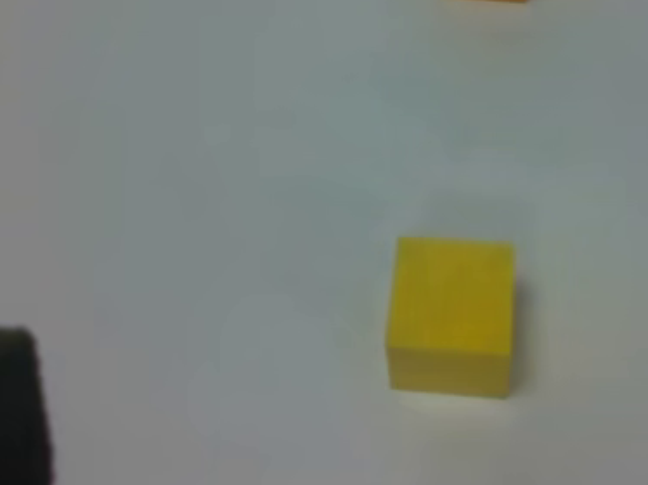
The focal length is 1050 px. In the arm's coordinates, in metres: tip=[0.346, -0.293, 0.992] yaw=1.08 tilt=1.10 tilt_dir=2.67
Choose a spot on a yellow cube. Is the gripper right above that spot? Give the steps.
Yellow cube: at (453, 316)
Going straight down, the gripper lands: below the picture
Error right in the picture: about 0.021 m
Error up in the picture: about 0.099 m
Picture right, in the arm's axes = (cos(yaw), sin(yaw)) = (cos(1.08), sin(1.08)) = (0.471, 0.882)
Picture up, in the arm's axes = (-sin(yaw), cos(yaw)) = (-0.882, 0.471)
Move = error right * picture right + error up * picture up = 0.021 * (0.471, 0.882) + 0.099 * (-0.882, 0.471) = (-0.077, 0.065) m
Goal = tip + move = (0.346, -0.293) + (-0.077, 0.065) = (0.269, -0.228) m
Length of the move = sqrt((-0.077)^2 + 0.065^2) = 0.101 m
Lined up (within 0.02 m)? 0.101 >= 0.02, so no
